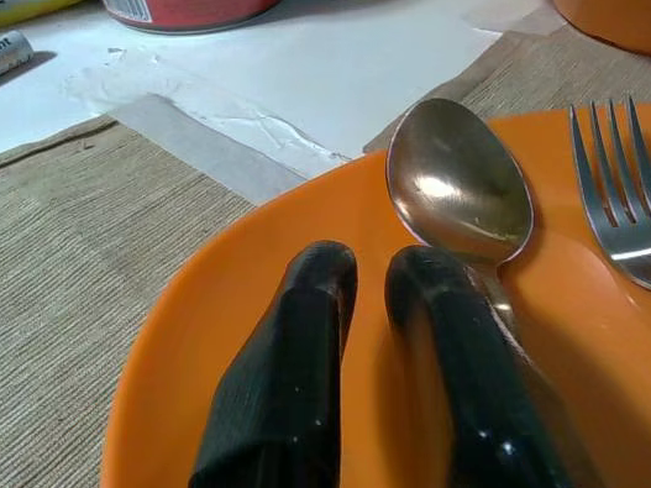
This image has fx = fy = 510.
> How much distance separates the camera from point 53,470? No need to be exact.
11 cm
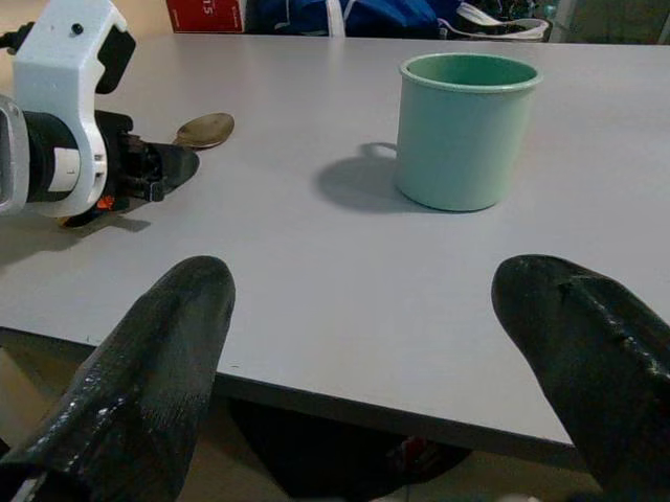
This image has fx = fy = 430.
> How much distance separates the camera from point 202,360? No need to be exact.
8 cm
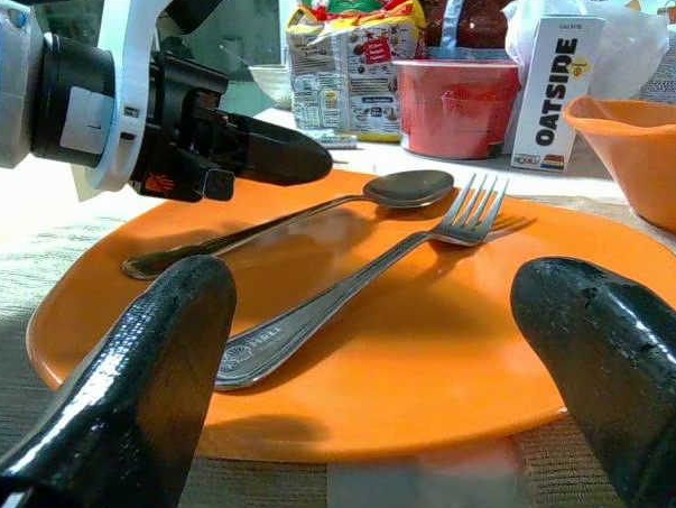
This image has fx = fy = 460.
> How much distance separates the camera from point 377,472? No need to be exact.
10 cm
